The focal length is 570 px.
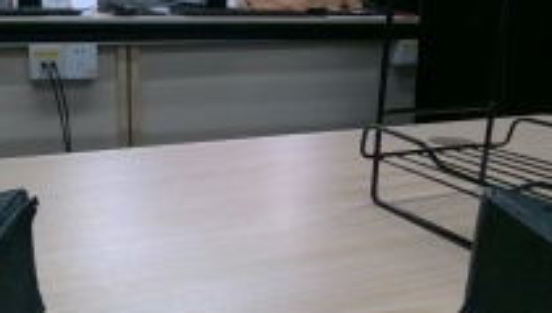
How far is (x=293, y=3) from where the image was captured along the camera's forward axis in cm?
208.4

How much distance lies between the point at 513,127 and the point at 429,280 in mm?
433

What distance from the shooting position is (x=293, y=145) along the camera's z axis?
570 mm

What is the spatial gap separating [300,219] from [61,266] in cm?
15.6

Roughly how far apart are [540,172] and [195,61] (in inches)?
42.77

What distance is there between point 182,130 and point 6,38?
53.8cm

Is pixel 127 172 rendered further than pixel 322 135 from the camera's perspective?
No

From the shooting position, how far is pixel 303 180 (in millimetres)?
461

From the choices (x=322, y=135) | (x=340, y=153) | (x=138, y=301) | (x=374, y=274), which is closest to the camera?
(x=138, y=301)

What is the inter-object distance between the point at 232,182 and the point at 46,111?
1.043m

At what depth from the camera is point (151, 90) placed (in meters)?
1.475

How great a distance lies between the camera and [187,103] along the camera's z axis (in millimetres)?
1514

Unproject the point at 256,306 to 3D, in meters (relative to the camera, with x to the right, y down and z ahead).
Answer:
(-0.010, 0.070, 0.263)

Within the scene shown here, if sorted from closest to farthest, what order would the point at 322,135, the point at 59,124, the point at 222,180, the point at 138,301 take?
the point at 138,301
the point at 222,180
the point at 322,135
the point at 59,124

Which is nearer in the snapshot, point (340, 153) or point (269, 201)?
point (269, 201)

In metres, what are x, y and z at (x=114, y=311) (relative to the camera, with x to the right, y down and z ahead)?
(-0.073, 0.070, 0.248)

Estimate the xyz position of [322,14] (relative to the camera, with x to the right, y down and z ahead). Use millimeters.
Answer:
(125, -405, 1694)

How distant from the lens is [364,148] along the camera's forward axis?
0.553 metres

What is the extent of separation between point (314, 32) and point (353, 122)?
11.82 inches

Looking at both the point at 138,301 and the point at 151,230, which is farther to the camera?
the point at 151,230

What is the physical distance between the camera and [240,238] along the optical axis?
33.9 centimetres

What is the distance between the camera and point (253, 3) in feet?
6.537

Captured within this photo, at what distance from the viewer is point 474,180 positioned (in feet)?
1.532
